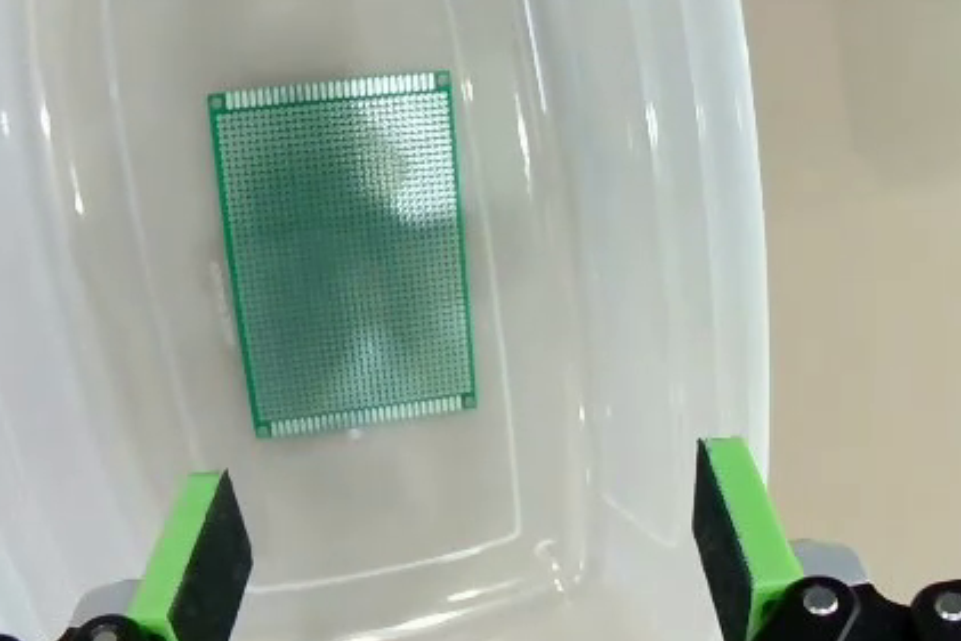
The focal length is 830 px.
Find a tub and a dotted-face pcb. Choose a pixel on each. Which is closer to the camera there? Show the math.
Tub: pixel (722, 90), depth ≈ 18.8 cm
Dotted-face pcb: pixel (345, 252), depth ≈ 28.1 cm
Depths: 18.8 < 28.1
Answer: tub
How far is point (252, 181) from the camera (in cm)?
27.1
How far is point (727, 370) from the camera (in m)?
0.211
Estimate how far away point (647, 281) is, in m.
0.254
